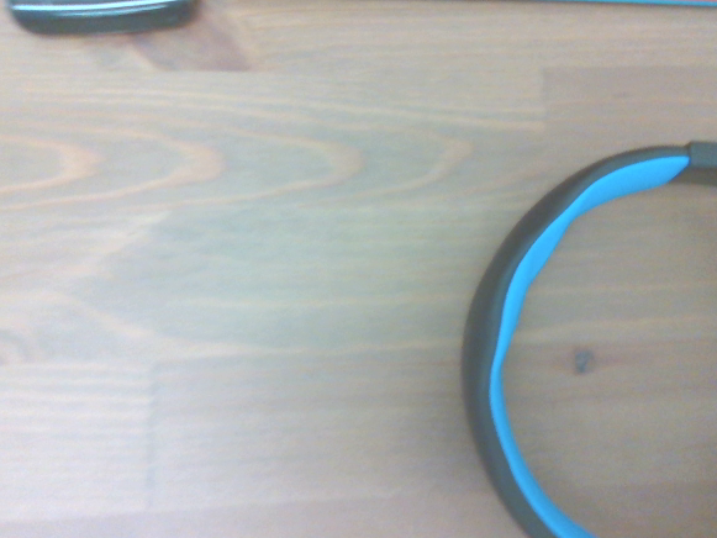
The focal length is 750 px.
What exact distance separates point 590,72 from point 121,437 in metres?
0.196

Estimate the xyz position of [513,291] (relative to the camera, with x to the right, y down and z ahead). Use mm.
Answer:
(47, 7, 224)

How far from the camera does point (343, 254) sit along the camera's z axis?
0.802 feet

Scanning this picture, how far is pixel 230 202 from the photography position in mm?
244

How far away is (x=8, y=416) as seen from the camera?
0.234 metres

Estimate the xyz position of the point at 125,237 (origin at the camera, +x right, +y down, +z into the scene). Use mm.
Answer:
(-74, -10, 241)

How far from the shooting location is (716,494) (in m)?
0.246

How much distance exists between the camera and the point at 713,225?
0.834 feet

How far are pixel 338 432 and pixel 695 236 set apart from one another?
13.7 centimetres

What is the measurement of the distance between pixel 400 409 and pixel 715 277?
0.115 metres

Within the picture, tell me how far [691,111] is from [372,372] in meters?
0.142

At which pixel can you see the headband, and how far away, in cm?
[480,358], 22.2 cm

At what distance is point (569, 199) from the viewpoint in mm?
222

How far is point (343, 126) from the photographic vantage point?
0.819 feet

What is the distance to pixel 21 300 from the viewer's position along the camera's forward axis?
0.237m
